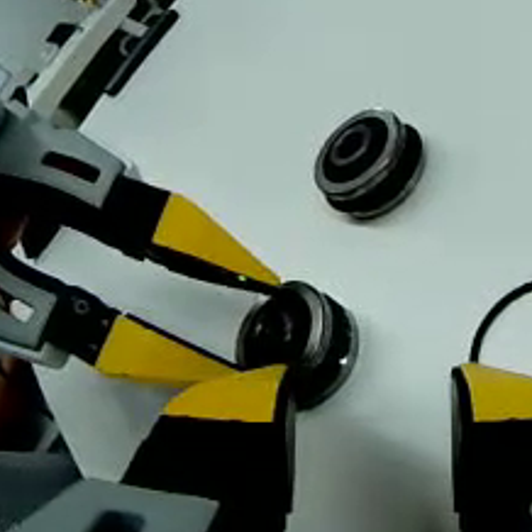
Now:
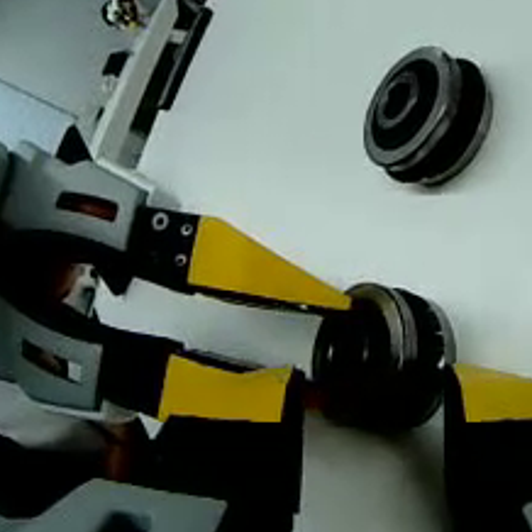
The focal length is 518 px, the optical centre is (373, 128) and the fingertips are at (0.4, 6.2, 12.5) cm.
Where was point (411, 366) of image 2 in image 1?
[326, 351]
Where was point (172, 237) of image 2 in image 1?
[141, 205]
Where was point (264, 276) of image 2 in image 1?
[218, 250]
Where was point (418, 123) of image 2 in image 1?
[363, 167]
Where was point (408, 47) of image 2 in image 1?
[367, 106]
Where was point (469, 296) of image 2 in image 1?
[375, 312]
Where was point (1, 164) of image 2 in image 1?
out of view
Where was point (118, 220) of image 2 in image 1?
[98, 183]
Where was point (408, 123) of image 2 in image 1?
[355, 165]
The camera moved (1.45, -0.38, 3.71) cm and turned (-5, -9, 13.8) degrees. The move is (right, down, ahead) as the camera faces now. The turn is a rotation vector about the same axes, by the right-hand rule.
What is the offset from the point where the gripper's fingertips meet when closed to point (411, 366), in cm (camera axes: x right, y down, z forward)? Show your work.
Same point in image 1: (326, 351)
Lens distortion: large, but it has little effect on this depth
Corrected for the turn = (326, 351) rotated by (5, 9, -13.8) degrees = (455, 296)
Shift in y = 296 - 366 = -70 px
Pixels from centre = 296 - 128 = 168 px
Depth = (focal length * move down - pixels from centre * move ahead) / shift = (518 * (-0.38) - 168 * 3.71) / (-70) = (-196.84 - 623.28) / (-70) = -820.12 / (-70) = 11.7 cm
Right of the camera: about 0.9 cm
Down from the camera: about 5.8 cm
From the fingertips = (right, down, depth) - fingertips = (0.9, 5.8, 11.7) - (0.4, 6.2, 12.5) = (0.5, -0.4, -0.8) cm
Between the fingers? yes
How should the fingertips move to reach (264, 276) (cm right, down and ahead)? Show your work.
Same point in image 1: (218, 250)
Lens distortion: small
Corrected for the turn = (218, 250) rotated by (5, 9, -13.8) degrees = (331, 223)
Shift in x = 331 - 264 = 67 px
Pixels from centre = 331 - 373 = -42 px
Depth = (focal length * move right - pixels from centre * move ahead) / shift = (518 * 1.45 - (-42) * 3.71) / 67 = (751.1 - (-155.82)) / 67 = 906.92 / 67 = 13.5 cm
Right of the camera: about -3.0 cm
Down from the camera: about 4.0 cm
From the fingertips = (right, down, depth) - fingertips = (-3.0, 4.0, 13.5) - (0.4, 6.2, 12.5) = (-3.4, -2.2, 1.0) cm
Between the fingers? no
